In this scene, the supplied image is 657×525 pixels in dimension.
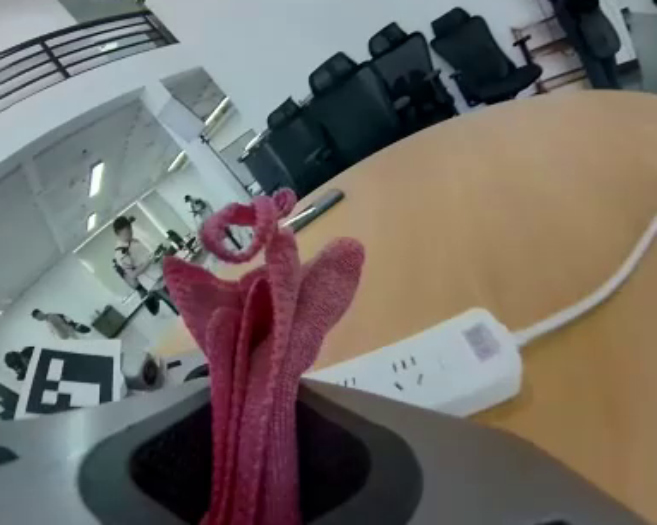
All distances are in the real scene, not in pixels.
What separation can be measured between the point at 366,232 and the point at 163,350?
1.517 ft

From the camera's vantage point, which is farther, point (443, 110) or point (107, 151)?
point (107, 151)

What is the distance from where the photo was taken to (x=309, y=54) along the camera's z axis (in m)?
2.17

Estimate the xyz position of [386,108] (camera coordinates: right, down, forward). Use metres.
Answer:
(0.406, -0.944, 1.525)

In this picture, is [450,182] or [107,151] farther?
[107,151]

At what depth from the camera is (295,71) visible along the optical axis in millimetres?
2322

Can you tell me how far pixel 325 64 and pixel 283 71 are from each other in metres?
1.25

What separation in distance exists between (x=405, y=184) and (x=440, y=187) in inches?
3.41

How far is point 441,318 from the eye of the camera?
22.3cm

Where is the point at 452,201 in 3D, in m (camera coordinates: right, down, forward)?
(0.167, -0.078, 0.346)

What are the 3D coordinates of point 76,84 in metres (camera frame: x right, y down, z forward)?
(-2.253, -1.724, 1.368)

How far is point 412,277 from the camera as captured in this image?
0.927 feet

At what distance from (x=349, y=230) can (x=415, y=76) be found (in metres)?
1.96

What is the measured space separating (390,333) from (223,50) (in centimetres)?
346.1

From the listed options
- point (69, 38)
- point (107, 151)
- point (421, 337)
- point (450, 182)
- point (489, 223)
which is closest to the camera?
point (421, 337)

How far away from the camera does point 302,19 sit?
6.356 ft

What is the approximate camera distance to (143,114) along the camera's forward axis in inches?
105.32

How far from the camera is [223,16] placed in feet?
6.54

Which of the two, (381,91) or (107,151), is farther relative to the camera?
(107,151)

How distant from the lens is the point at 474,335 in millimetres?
193

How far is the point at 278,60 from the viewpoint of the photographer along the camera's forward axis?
2.28 metres

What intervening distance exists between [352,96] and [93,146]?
3.34m

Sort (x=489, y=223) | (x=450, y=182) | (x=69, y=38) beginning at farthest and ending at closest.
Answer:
(x=69, y=38)
(x=450, y=182)
(x=489, y=223)
